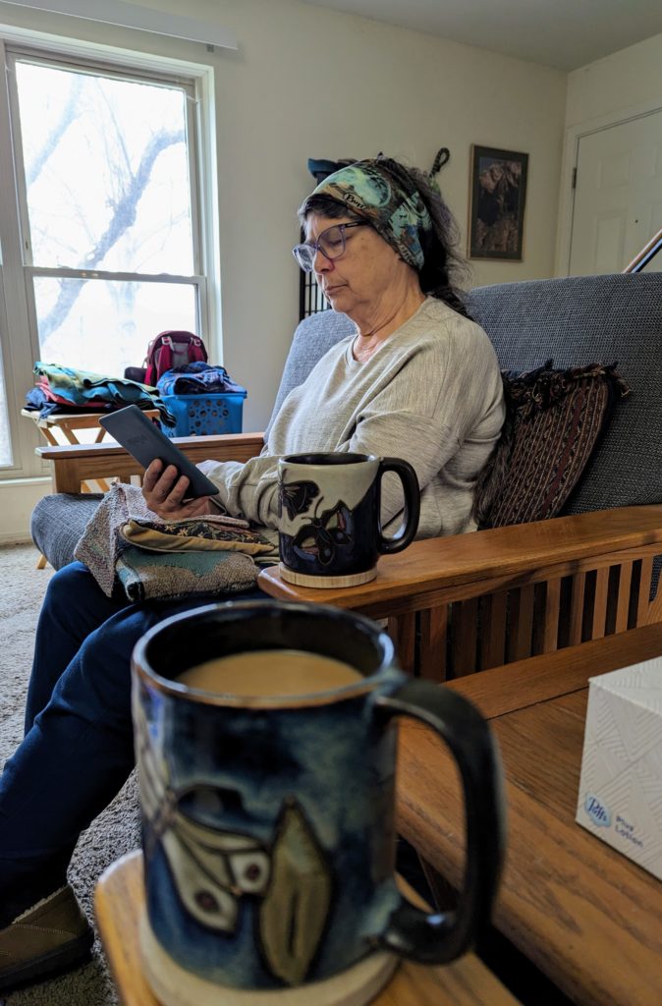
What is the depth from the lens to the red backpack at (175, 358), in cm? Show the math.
Opposite edges: (143, 379), (206, 349)
True size across the line of sight ≈ 30.2 cm
Size in the image = √((206 - 143)² + (379 - 349)²) = 70 px
Focal length ≈ 690 px
Distance = focal length × true size / size in the image = 690 × 30.2 / 70 = 297.7 cm
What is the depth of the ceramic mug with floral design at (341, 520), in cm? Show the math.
Opposite edges: (278, 518), (420, 518)
True size across the line of sight ≈ 13.8 cm
Size in the image = 420 - 278 = 142 px
Distance = focal length × true size / size in the image = 690 × 13.8 / 142 = 67.1 cm
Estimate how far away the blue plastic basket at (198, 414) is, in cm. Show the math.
Opposite edges: (161, 399), (245, 395)
True size across the line of sight ≈ 32.8 cm
Size in the image = √((245 - 161)² + (399 - 395)²) = 84 px
Distance = focal length × true size / size in the image = 690 × 32.8 / 84 = 269.4 cm
